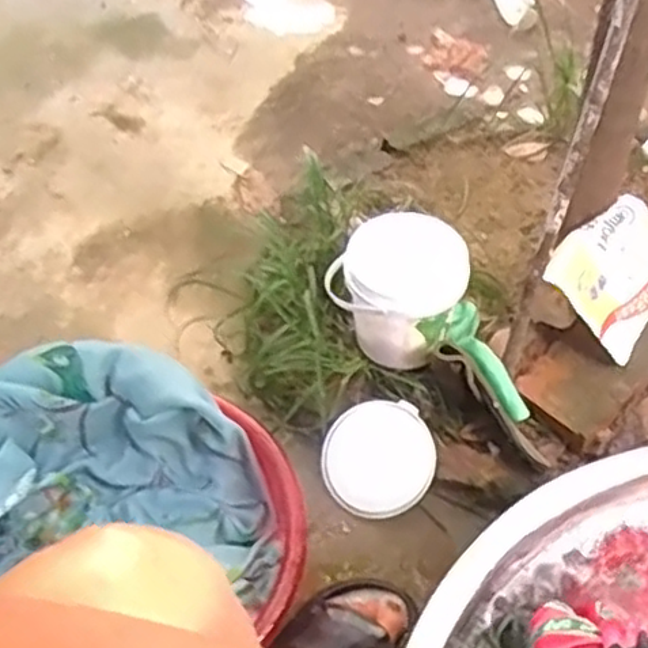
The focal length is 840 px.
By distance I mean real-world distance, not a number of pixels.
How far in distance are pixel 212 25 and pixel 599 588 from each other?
1176 millimetres

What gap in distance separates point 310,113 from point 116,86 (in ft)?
1.05

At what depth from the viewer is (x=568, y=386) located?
917mm

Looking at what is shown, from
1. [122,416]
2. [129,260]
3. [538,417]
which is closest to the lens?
[122,416]

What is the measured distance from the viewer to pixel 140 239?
121.8 cm

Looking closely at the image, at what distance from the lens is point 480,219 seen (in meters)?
1.11

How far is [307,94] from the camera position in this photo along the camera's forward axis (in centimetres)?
134.1

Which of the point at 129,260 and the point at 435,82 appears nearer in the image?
the point at 129,260

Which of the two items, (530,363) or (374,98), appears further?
(374,98)

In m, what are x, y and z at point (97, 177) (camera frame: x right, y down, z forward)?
(-0.335, -0.210, 1.330)

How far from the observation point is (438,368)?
918 mm

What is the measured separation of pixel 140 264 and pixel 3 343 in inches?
7.88

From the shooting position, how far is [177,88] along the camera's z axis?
1427mm

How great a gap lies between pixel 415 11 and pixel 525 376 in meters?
0.82

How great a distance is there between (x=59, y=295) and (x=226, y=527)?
17.50 inches

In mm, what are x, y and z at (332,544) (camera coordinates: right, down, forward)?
(9, 234, 870)

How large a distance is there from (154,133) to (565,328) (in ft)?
2.42

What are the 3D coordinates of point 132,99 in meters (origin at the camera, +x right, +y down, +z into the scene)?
(-0.299, -0.344, 1.427)

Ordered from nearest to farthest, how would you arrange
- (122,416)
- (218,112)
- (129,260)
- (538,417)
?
(122,416), (538,417), (129,260), (218,112)

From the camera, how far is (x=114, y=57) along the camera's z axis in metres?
1.48

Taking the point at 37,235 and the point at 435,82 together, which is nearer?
the point at 37,235

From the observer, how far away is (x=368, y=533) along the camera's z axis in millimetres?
871

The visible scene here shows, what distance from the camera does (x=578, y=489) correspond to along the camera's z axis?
706 millimetres
